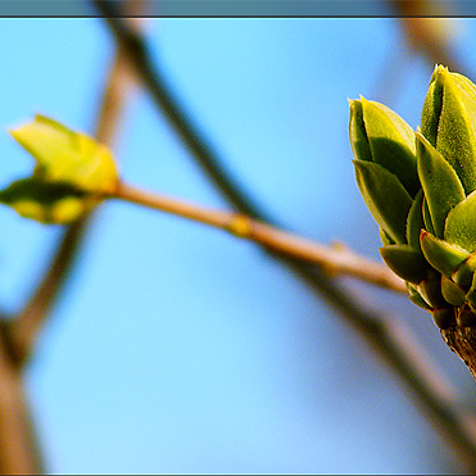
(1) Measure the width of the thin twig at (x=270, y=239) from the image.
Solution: I'd estimate 0.3 centimetres.
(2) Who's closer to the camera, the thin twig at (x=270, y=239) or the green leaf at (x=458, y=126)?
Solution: I'd say the green leaf.
